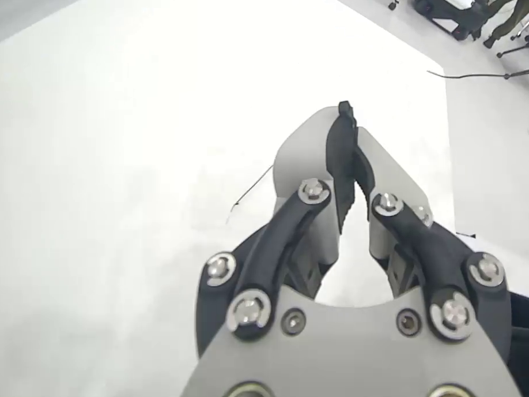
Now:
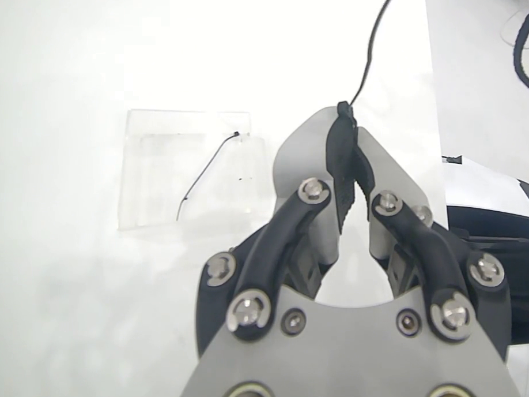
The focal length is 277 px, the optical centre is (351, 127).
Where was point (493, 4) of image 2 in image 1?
[511, 94]
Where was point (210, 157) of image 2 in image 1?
[260, 178]
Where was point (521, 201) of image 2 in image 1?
out of view
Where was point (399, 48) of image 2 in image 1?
[421, 116]
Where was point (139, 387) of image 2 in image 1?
[169, 364]
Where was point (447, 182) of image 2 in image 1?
hidden
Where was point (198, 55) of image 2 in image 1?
[261, 98]
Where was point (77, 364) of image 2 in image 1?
[121, 330]
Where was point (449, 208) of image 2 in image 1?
hidden
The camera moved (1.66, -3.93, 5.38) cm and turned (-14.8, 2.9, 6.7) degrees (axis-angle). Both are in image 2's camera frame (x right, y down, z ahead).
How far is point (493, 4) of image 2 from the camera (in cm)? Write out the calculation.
Match in image 1: (511, 94)
Lens distortion: small
Corrected for the turn = (511, 94) rotated by (14.8, -2.9, -6.7) degrees = (495, 0)
Parallax in y = 0 - 4 = -4 px, too small to triangulate
Depth by eye: about 230.1 cm
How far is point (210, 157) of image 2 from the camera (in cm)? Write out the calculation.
Match in image 1: (260, 178)
Lens distortion: small
Corrected for the turn = (260, 178) rotated by (14.8, -2.9, -6.7) degrees = (248, 117)
Parallax in y = 117 - 157 = -40 px
Pixels from centre = 117 - 127 = -10 px
Depth = (focal length * move down - pixels from centre * move ahead) / parallax = (277 * (-3.93) - (-10) * 5.38) / (-40) = (-1088.61 - (-53.8)) / (-40) = -1034.81 / (-40) = 25.9 cm
